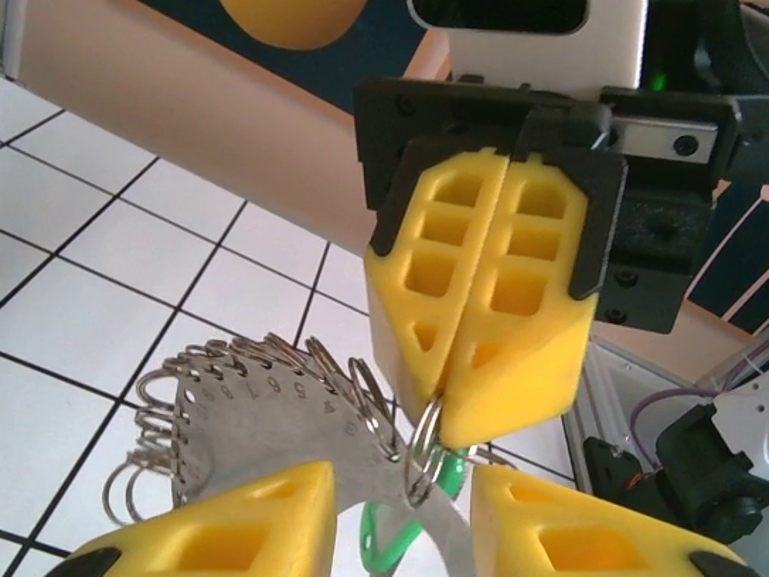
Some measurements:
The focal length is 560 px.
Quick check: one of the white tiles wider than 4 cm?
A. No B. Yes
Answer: B
